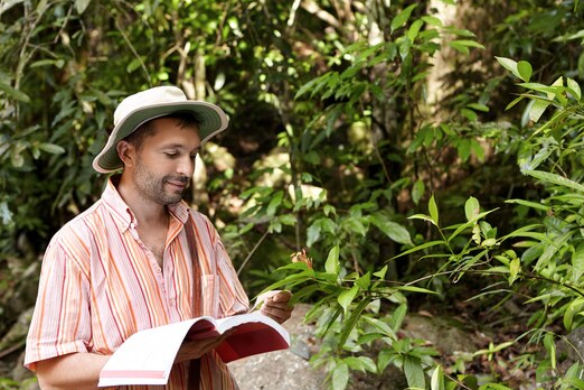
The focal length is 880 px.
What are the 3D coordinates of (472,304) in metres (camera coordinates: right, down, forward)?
(1.16, 0.70, 5.61)

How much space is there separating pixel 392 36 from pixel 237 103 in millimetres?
2302

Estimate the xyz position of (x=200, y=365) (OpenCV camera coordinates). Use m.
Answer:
(-0.26, 0.49, 2.55)

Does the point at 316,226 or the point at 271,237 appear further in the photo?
the point at 271,237

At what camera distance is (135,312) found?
240cm

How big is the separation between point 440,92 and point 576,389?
11.3 ft

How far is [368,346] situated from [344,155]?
176 centimetres

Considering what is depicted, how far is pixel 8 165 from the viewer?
188 inches

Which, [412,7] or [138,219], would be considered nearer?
[138,219]

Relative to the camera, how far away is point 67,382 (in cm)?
229

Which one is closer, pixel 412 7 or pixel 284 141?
pixel 412 7

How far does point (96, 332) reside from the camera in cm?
236

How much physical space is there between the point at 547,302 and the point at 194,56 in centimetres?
414

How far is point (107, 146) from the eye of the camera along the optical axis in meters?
2.57

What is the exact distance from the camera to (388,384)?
171 inches

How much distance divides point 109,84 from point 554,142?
12.3ft

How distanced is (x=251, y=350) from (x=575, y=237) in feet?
3.96

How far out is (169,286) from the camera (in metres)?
2.52

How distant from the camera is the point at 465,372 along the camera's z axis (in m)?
4.64

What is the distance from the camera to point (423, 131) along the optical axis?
441 centimetres

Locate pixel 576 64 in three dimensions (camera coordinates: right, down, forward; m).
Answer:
(1.75, -0.80, 5.39)

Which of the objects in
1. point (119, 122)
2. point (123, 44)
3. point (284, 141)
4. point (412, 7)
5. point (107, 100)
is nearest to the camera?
point (119, 122)

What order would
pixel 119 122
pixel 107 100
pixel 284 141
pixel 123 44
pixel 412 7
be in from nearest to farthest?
pixel 119 122 → pixel 412 7 → pixel 107 100 → pixel 284 141 → pixel 123 44
